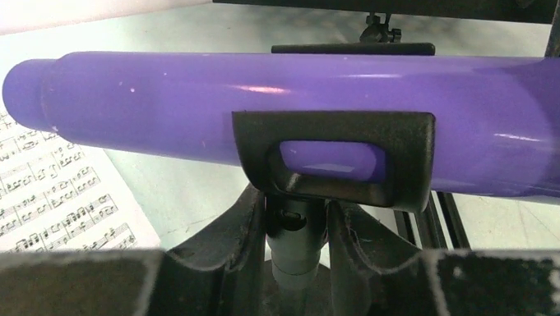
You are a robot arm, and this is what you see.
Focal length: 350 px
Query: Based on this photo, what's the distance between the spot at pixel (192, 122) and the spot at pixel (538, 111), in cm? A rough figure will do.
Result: ~8 cm
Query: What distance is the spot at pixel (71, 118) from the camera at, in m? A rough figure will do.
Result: ~0.11 m
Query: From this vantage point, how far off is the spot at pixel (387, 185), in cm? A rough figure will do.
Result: ~8 cm
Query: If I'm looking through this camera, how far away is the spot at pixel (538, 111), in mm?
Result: ~70 mm
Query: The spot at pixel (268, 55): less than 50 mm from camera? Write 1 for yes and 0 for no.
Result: 0
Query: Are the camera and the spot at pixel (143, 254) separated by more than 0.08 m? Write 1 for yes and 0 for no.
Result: 0
